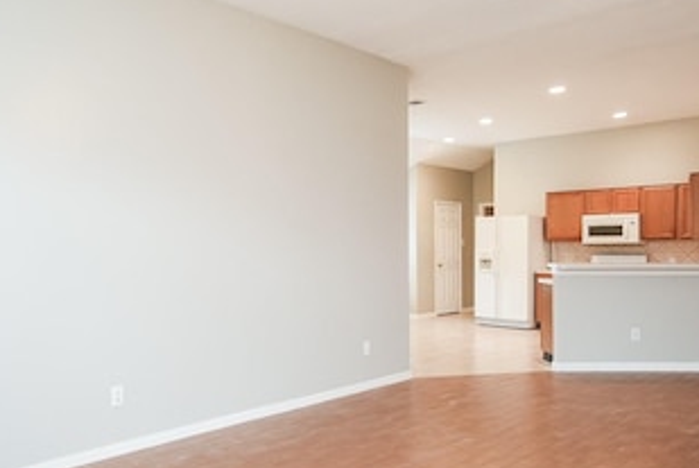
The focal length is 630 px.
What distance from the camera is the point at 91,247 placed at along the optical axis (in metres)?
3.66

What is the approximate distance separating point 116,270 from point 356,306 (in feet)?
7.52

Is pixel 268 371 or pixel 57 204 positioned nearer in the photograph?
pixel 57 204

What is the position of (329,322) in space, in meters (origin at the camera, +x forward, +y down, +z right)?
(5.22, 0.75, -0.18)

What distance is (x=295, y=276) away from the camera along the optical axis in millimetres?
4930

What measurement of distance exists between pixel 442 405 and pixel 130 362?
2.46 metres

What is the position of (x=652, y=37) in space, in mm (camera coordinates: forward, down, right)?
(5397, -1598, 2470)

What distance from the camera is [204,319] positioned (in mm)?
4264

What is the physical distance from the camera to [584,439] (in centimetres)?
414

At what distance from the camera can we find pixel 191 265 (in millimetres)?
4191

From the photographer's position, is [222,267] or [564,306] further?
[564,306]

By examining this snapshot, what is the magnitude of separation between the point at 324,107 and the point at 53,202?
2423 millimetres

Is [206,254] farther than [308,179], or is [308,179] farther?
[308,179]

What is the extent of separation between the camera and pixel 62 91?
11.6ft

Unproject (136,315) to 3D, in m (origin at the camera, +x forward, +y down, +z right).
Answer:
(3.88, 0.52, -1.34)

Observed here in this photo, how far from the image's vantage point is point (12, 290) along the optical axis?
3.32 m

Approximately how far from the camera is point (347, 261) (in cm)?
541

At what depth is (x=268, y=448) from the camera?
12.9 feet

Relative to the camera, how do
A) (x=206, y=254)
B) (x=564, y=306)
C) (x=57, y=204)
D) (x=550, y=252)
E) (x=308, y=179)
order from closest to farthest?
(x=57, y=204) < (x=206, y=254) < (x=308, y=179) < (x=564, y=306) < (x=550, y=252)

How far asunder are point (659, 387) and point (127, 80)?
5.08 m

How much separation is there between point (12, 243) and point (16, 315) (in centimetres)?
39

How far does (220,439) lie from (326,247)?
5.93 feet

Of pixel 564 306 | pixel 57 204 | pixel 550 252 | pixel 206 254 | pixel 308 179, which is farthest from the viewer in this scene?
pixel 550 252
